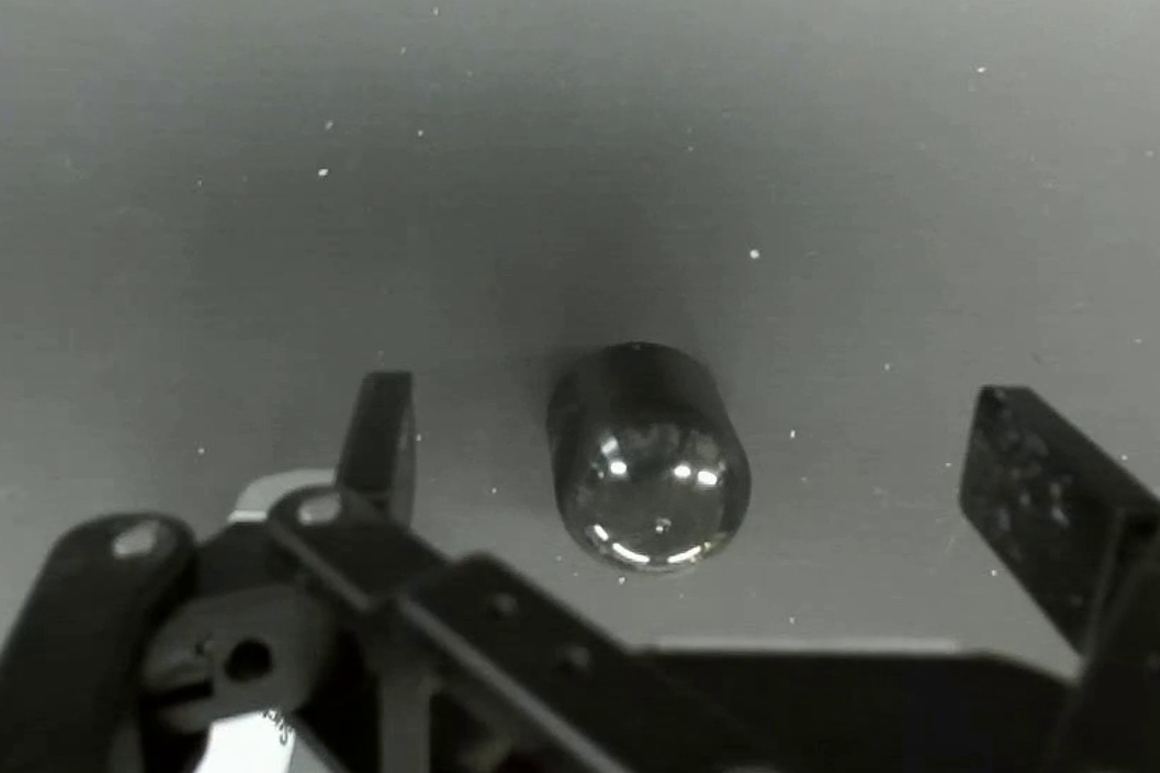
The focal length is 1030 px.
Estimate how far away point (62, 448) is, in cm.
31.0
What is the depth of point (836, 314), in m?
0.30
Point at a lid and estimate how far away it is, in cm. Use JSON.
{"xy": [649, 461], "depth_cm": 26.1}
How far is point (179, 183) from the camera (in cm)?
28.0
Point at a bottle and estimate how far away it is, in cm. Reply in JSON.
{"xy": [247, 758], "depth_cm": 27.7}
